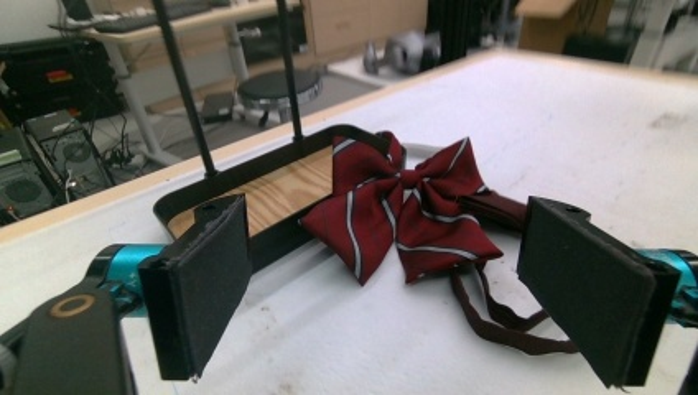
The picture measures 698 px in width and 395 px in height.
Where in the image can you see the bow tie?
(402,216)

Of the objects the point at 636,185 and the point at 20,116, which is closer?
the point at 636,185

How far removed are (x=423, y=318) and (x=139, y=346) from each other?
167 millimetres

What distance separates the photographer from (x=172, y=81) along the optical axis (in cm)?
168.6

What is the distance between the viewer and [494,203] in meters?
0.256

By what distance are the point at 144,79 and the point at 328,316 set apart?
1738 millimetres

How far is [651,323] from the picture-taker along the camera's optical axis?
0.062m

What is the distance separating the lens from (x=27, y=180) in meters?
1.113

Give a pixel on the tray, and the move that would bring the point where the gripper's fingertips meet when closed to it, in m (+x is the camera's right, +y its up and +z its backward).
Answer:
(272,186), offset (-0.078, 0.017, -0.207)

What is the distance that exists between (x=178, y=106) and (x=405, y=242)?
2.503 meters

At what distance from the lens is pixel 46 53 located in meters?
2.023

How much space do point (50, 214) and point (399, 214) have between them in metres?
0.351

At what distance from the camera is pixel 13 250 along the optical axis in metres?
0.286

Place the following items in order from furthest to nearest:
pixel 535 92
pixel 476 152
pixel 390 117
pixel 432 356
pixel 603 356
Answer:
pixel 535 92
pixel 390 117
pixel 476 152
pixel 432 356
pixel 603 356

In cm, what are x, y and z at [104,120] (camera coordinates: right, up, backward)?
(-159.0, 49.7, -230.1)

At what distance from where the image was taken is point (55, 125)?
52.95 inches

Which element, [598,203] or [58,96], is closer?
[598,203]

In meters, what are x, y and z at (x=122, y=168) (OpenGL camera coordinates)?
(-1.087, 0.138, -1.702)

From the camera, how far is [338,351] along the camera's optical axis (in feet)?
0.646
